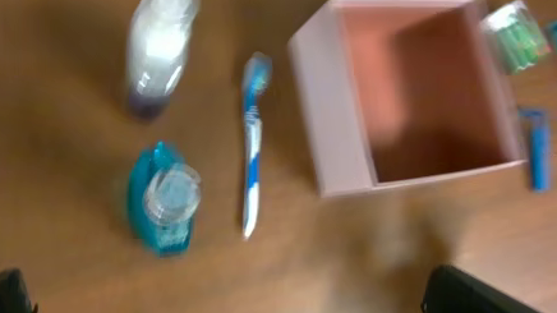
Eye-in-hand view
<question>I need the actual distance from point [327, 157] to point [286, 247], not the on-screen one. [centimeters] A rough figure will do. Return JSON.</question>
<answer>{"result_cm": 11}</answer>
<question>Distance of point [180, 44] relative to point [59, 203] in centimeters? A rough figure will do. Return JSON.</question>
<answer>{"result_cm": 19}</answer>
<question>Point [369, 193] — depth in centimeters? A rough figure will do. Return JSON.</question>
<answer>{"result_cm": 50}</answer>
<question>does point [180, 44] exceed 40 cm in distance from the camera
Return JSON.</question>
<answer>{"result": false}</answer>
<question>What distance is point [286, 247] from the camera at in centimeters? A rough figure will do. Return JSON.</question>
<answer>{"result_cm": 45}</answer>
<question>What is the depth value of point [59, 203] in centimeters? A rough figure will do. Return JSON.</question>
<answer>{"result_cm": 37}</answer>
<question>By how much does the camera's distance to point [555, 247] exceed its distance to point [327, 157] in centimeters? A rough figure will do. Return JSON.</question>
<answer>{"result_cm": 14}</answer>
